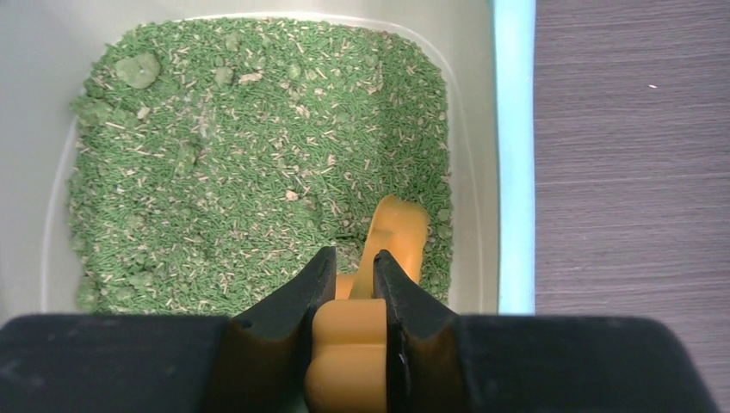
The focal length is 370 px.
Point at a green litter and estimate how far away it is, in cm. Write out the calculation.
Location: (241, 155)
Opposite edges: (75, 169), (449, 164)
Span in the image = sqrt((449 - 75)**2 + (169 - 164)**2) = 374 px
Real span ~ 28.4 cm
Distance = focal length * real span / span in the image = 370 * 28.4 / 374 = 28.1 cm
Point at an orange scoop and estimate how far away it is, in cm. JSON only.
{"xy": [349, 345], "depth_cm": 7.4}
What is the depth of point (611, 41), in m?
0.298
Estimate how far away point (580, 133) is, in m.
0.300
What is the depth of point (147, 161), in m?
0.287
